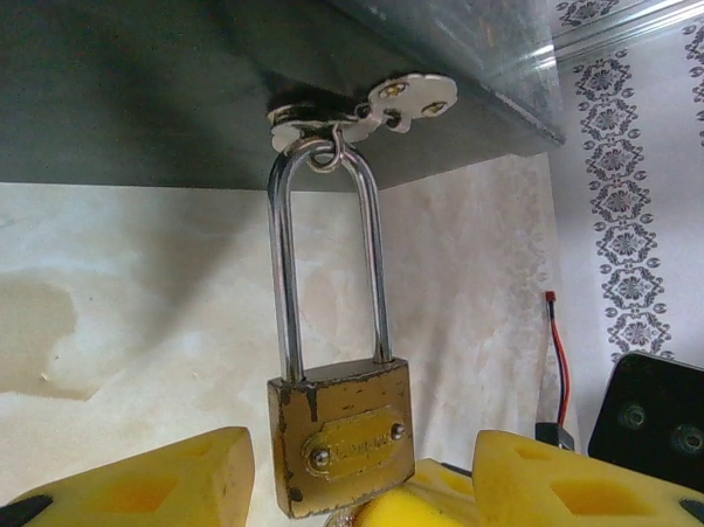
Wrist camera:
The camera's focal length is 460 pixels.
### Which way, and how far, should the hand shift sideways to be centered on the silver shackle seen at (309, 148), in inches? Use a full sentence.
The side-to-side move that centers the gripper on the silver shackle seen at (309, 148) is 0.4 inches to the left.

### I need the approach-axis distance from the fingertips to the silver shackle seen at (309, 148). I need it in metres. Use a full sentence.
Moving straight along its axis, the tool tip reaches the level of the silver shackle seen at (309, 148) after 0.026 metres.

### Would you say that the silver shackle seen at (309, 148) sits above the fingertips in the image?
Yes.

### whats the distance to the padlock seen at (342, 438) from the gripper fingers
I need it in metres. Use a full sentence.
The Euclidean distance from the gripper fingertips to the padlock seen at (342, 438) is 0.008 metres.

